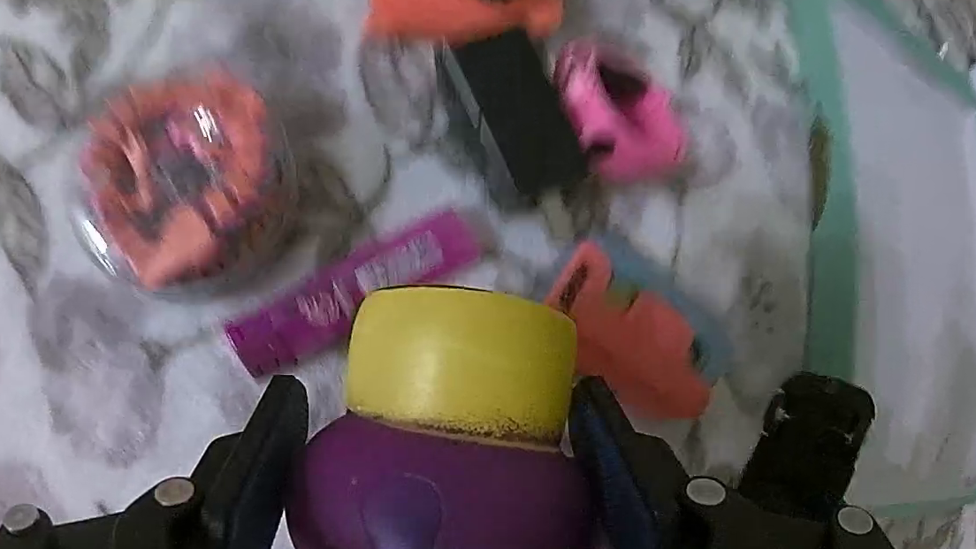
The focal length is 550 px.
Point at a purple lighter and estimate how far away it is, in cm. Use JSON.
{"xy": [315, 312], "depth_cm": 15.0}
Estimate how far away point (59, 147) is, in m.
0.153
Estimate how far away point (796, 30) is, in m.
0.230
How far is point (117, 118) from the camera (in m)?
0.133
